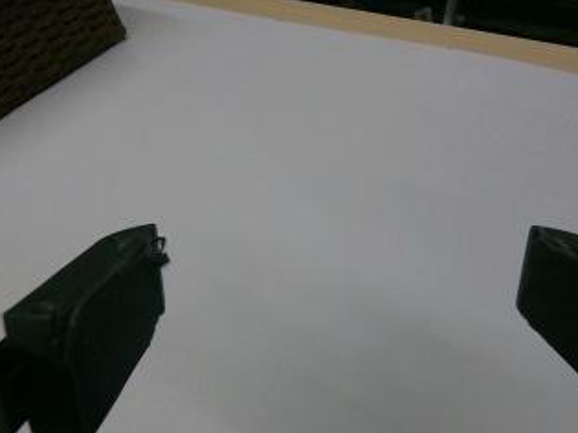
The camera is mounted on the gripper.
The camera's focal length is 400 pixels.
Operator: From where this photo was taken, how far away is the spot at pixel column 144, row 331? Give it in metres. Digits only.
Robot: 0.082
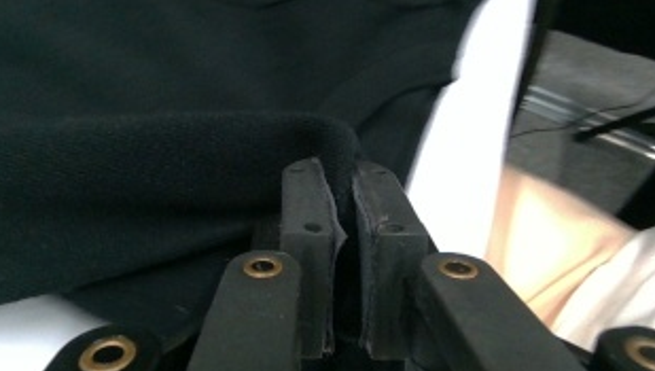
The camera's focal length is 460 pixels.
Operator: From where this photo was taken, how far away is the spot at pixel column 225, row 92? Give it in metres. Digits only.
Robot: 0.170
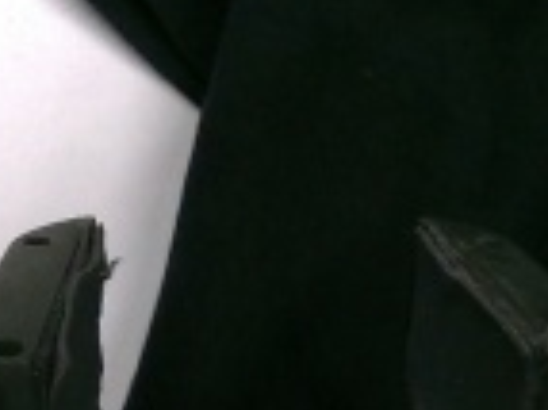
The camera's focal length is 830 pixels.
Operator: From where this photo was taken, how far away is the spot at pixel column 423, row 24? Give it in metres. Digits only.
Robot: 0.173
